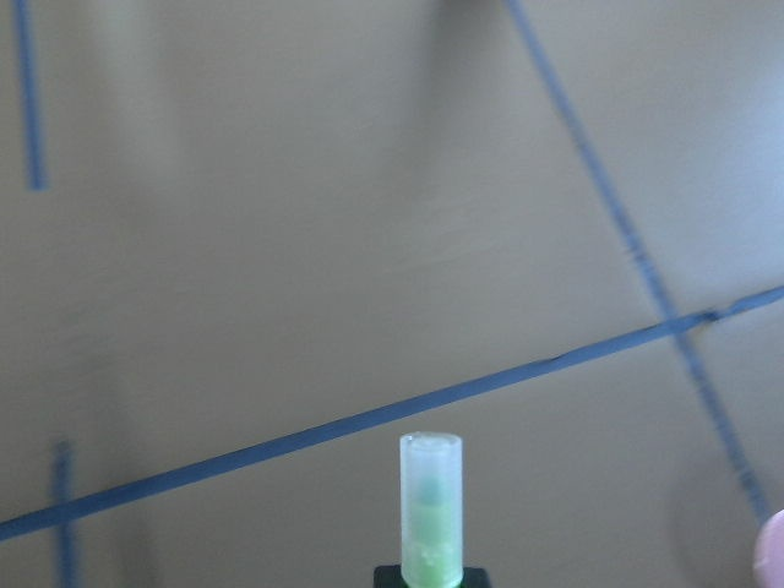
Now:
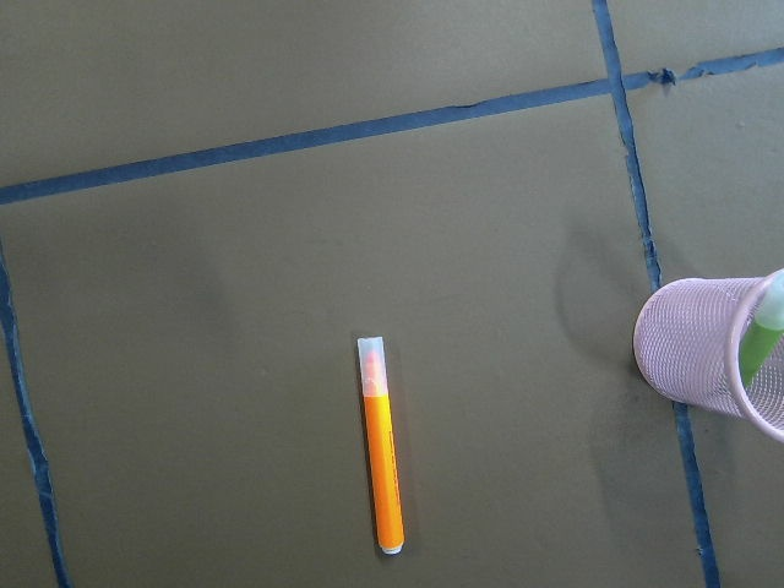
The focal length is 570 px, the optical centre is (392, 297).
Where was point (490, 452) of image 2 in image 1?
out of view
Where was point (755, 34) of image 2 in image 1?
out of view
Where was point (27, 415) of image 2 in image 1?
out of view
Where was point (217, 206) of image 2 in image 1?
hidden
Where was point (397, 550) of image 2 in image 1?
out of view
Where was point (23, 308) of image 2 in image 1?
out of view
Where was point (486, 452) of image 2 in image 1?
out of view
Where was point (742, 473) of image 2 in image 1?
out of view
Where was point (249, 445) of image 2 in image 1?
out of view
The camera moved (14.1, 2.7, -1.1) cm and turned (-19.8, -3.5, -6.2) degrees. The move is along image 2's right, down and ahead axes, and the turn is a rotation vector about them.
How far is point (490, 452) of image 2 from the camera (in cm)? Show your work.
Same point in image 1: out of view, so can't triangulate
Depth by eye ≈ 36.4 cm
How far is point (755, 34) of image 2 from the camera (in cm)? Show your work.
Same point in image 1: out of view, so can't triangulate
Depth by eye ≈ 38.2 cm
